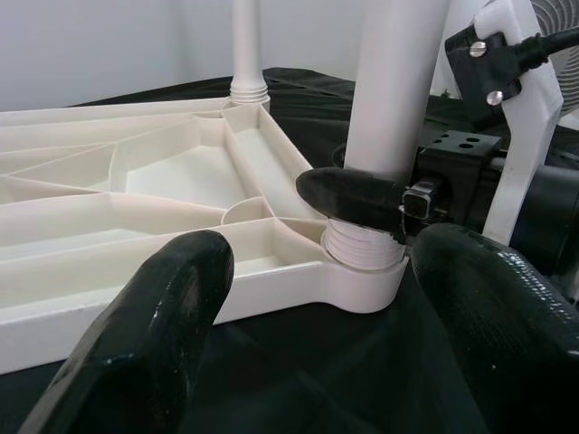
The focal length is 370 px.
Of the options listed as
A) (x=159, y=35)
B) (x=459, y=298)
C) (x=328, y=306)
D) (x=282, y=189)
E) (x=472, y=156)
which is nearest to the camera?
(x=459, y=298)

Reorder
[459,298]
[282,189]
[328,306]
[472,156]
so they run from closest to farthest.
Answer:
[459,298] < [472,156] < [328,306] < [282,189]

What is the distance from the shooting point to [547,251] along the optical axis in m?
0.130

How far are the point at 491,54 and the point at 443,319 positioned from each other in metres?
0.093

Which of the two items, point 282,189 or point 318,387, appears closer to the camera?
point 318,387

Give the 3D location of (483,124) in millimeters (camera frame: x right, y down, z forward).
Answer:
(72, -35, 139)

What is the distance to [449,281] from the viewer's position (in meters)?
0.081

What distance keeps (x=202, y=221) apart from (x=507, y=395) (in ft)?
0.668

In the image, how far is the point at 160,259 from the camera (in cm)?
7.7

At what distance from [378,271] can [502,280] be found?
0.422 feet

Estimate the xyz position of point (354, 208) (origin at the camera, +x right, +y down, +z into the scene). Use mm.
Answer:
(29, -4, 175)

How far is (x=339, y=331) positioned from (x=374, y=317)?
0.022m

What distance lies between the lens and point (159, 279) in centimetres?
6.8

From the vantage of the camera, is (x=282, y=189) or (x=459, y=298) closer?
(x=459, y=298)

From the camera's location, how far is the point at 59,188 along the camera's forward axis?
26.2 centimetres

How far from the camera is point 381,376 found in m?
0.174

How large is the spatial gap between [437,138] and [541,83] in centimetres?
5.1

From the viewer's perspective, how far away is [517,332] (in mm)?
62

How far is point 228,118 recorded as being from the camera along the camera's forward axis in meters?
0.381

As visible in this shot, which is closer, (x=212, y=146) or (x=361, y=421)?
(x=361, y=421)

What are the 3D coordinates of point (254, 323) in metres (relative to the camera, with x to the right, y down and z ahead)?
(-0.020, 0.058, 0.199)

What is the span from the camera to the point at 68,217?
0.796 feet

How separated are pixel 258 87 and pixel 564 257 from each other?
33.7 cm
